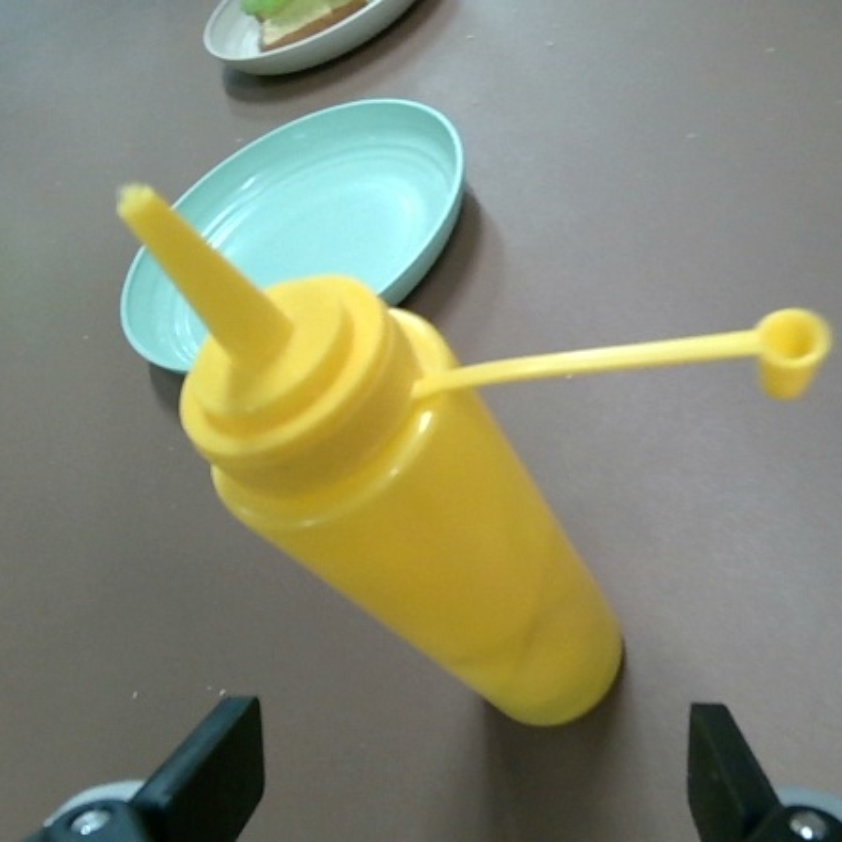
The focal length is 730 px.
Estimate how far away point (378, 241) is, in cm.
37.5
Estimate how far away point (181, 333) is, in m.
0.38
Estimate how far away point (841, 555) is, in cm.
22.0
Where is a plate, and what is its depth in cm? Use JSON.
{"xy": [352, 188], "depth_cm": 41.0}
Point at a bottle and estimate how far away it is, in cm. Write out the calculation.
Pixel: (399, 493)
Edges: (285, 551), (440, 337)
Size in the image = sqrt((440 - 285)^2 + (551 - 337)^2) = 264 px
Real size: about 4.4 cm
Distance from the camera = focal length * real size / size in the image = 730 * 4.4 / 264 = 12.2 cm
